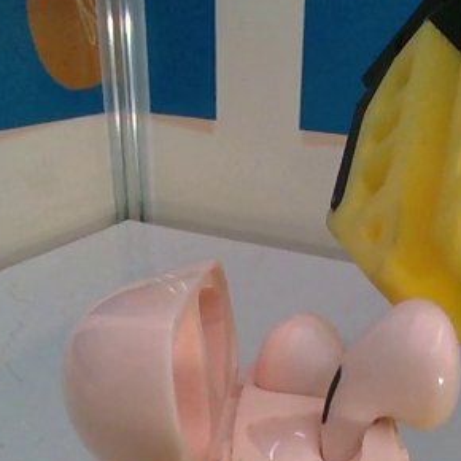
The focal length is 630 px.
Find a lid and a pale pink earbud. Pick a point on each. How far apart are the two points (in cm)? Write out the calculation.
Lid: at (151, 356), depth: about 6.0 cm
Pale pink earbud: at (398, 375), depth: about 6.6 cm
Difference in the image plane: about 2.5 cm
Depth difference = 6.6 - 6.0 = 0.6 cm
Total distance = sqrt(difference in the image plane^2 + depth difference^2) = sqrt(2.5^2 + 0.6^2) = 2.6 cm
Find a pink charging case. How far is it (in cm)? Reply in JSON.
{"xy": [162, 407], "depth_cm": 6.0}
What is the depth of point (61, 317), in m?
0.54
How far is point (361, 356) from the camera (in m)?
0.07
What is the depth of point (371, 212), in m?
0.10
